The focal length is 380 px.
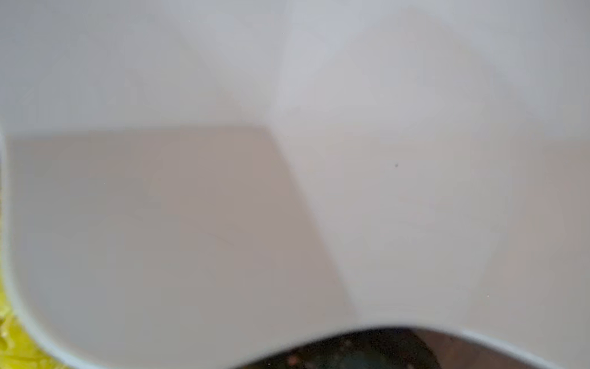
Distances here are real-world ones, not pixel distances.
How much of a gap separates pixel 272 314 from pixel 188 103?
0.048m

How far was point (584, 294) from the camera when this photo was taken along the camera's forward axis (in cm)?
5.6

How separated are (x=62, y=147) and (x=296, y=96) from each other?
0.047m

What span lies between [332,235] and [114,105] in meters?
0.050

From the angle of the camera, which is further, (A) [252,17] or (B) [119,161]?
(A) [252,17]

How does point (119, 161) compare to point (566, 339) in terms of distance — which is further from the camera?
point (119, 161)

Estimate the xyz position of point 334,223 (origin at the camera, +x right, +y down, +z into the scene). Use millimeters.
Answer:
(8, 8, 76)

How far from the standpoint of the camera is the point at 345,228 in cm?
7.5

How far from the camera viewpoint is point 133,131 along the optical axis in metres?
0.083

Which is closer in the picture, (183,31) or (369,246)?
(369,246)

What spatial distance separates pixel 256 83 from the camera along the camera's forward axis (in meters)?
0.094

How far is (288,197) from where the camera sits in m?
0.080

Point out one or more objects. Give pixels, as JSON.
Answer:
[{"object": "bowl", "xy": [407, 140]}]

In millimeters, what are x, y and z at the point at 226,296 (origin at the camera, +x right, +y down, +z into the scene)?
(-11, 18, 64)

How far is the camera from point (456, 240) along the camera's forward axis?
7.0 centimetres

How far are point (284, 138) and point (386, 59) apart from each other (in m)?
0.033

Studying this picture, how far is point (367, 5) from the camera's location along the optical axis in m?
0.103

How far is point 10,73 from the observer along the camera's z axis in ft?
0.262
